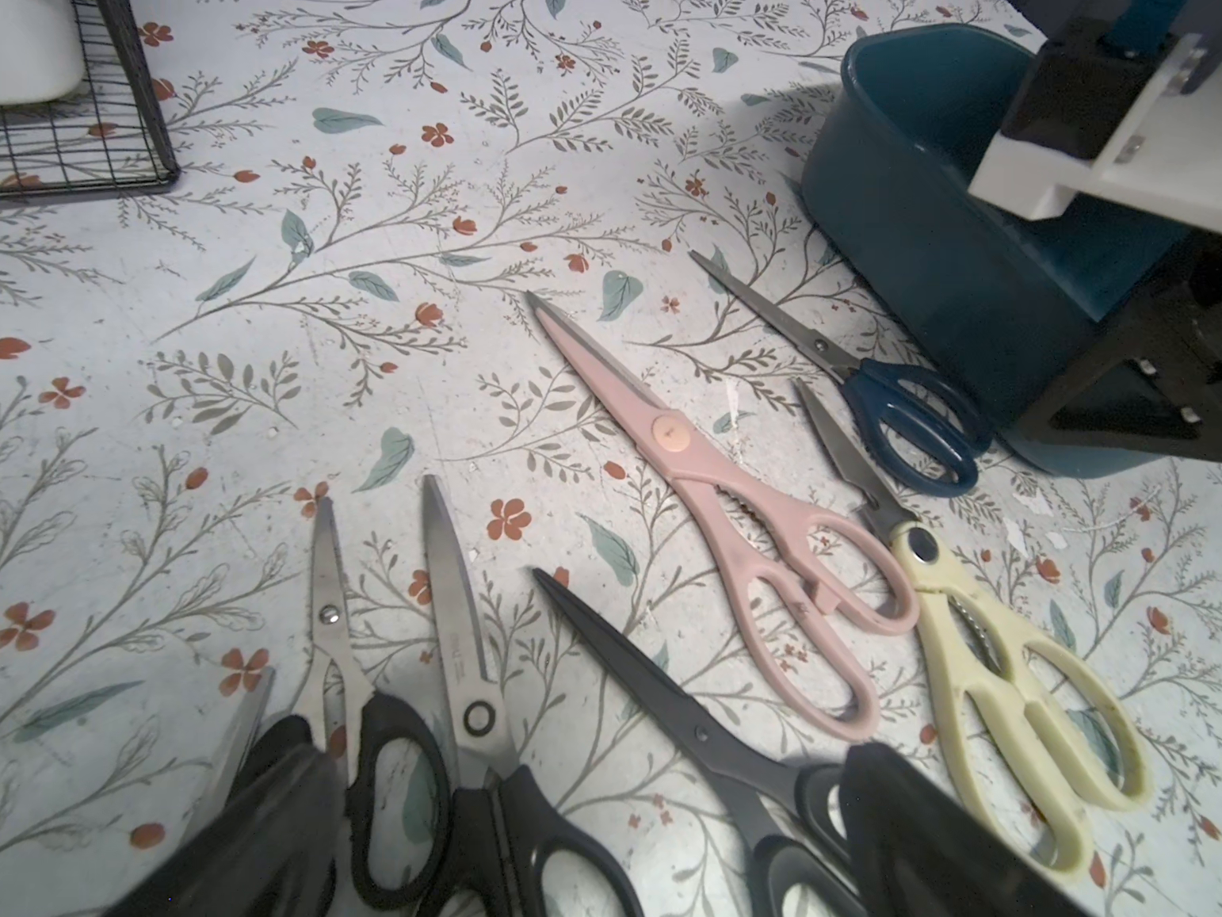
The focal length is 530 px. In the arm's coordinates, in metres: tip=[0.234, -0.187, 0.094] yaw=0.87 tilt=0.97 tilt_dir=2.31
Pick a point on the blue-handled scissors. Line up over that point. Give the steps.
Blue-handled scissors: pixel (883, 405)
Spot straight below the gripper: (535, 770)
Gap right in the picture: about 0.159 m
Gap up in the picture: about 0.143 m
Picture right, in the arm's axes = (cos(yaw), sin(yaw)) = (cos(0.87), sin(0.87)) = (0.645, 0.764)
Picture up, in the arm's axes = (-sin(yaw), cos(yaw)) = (-0.764, 0.645)
Move = gap right * picture right + gap up * picture up = 0.159 * (0.645, 0.764) + 0.143 * (-0.764, 0.645) = (-0.007, 0.214) m
New position = tip + move = (0.234, -0.187) + (-0.007, 0.214) = (0.227, 0.027) m
Length of the move = sqrt((-0.007)^2 + 0.214^2) = 0.214 m
Already lined up (within 0.02 m)? 0.214 >= 0.02, so no
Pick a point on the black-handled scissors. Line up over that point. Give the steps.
Black-handled scissors: pixel (746, 775)
Spot straight below the gripper: (535, 770)
Gap right in the picture: about 0.070 m
Gap up in the picture: about -0.002 m
Picture right, in the arm's axes = (cos(yaw), sin(yaw)) = (cos(0.87), sin(0.87)) = (0.645, 0.764)
Picture up, in the arm's axes = (-sin(yaw), cos(yaw)) = (-0.764, 0.645)
Move = gap right * picture right + gap up * picture up = 0.070 * (0.645, 0.764) + (-0.002) * (-0.764, 0.645) = (0.047, 0.052) m
New position = tip + move = (0.234, -0.187) + (0.047, 0.052) = (0.281, -0.135) m
Length of the move = sqrt(0.047^2 + 0.052^2) = 0.070 m
Already lined up (within 0.02 m)? 0.070 >= 0.02, so no
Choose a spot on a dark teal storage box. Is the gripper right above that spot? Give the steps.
Dark teal storage box: pixel (999, 289)
Spot straight below the gripper: (535, 770)
Gap right in the picture: about 0.193 m
Gap up in the picture: about 0.176 m
Picture right, in the arm's axes = (cos(yaw), sin(yaw)) = (cos(0.87), sin(0.87)) = (0.645, 0.764)
Picture up, in the arm's axes = (-sin(yaw), cos(yaw)) = (-0.764, 0.645)
Move = gap right * picture right + gap up * picture up = 0.193 * (0.645, 0.764) + 0.176 * (-0.764, 0.645) = (-0.010, 0.261) m
New position = tip + move = (0.234, -0.187) + (-0.010, 0.261) = (0.224, 0.074) m
Length of the move = sqrt((-0.010)^2 + 0.261^2) = 0.261 m
Lined up (within 0.02 m)? 0.261 >= 0.02, so no
